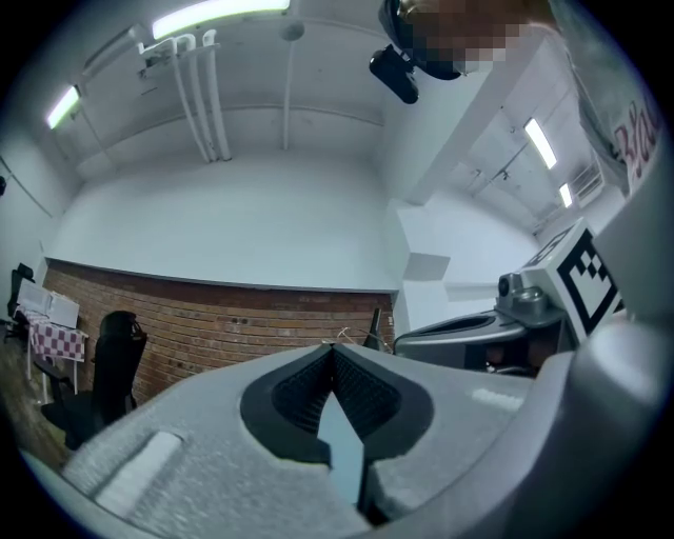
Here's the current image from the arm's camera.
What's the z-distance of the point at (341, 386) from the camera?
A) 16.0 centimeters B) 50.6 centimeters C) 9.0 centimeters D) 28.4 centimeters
C) 9.0 centimeters
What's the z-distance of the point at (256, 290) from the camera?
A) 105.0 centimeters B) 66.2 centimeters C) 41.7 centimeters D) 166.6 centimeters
A) 105.0 centimeters
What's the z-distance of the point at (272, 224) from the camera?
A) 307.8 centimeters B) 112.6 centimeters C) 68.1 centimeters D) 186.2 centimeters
B) 112.6 centimeters
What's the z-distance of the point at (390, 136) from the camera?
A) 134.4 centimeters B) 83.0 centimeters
A) 134.4 centimeters
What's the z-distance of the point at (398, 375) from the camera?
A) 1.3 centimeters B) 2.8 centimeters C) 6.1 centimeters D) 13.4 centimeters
C) 6.1 centimeters
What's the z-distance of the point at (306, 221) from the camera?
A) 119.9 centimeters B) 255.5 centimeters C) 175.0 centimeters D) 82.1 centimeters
A) 119.9 centimeters
